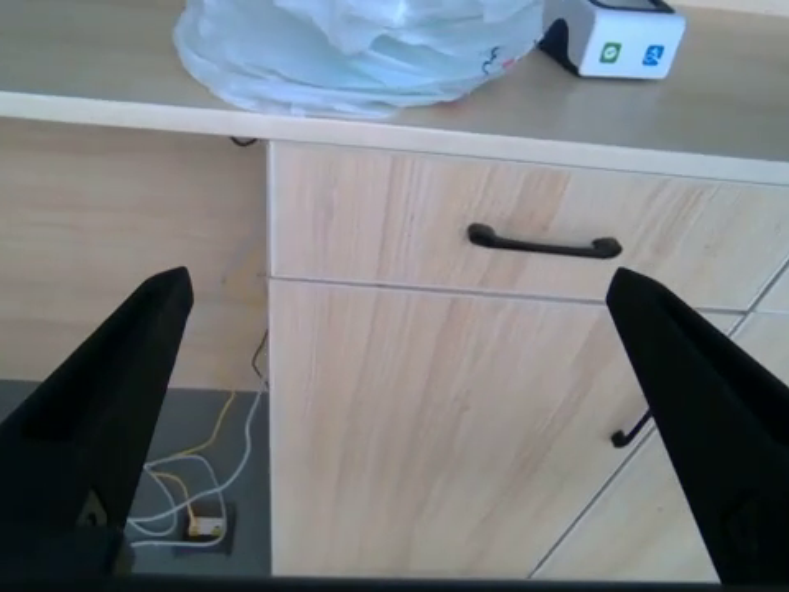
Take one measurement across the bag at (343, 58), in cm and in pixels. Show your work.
Real span ≈ 22.3 cm
Edge pixels: (181, 58), (518, 58)
Span in the image = 518 - 181 = 337 px
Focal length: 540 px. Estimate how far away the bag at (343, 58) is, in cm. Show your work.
Distance from the camera = focal length * real span / span in the image = 540 * 22.3 / 337 = 35.7 cm
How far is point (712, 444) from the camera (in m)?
0.094
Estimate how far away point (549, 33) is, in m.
0.516
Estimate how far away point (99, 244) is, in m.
0.997
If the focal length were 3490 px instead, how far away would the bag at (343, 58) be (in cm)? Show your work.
Distance from the camera = focal length * real span / span in the image = 3490 * 22.3 / 337 = 230.9 cm
